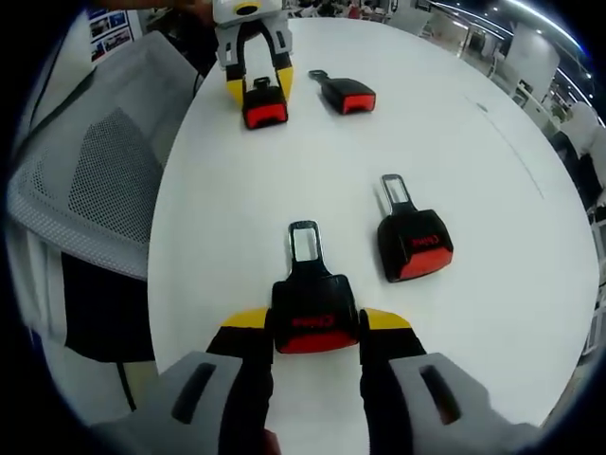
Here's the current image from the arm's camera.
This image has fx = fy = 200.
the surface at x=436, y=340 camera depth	11.8 centimetres
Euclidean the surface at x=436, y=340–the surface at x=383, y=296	6.4 centimetres
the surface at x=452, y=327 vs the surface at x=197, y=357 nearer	the surface at x=197, y=357
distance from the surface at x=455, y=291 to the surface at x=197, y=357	18.8 centimetres
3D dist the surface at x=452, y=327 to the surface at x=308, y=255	13.8 centimetres
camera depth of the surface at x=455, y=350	11.2 centimetres
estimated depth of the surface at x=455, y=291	13.5 centimetres
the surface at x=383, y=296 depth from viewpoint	13.6 centimetres
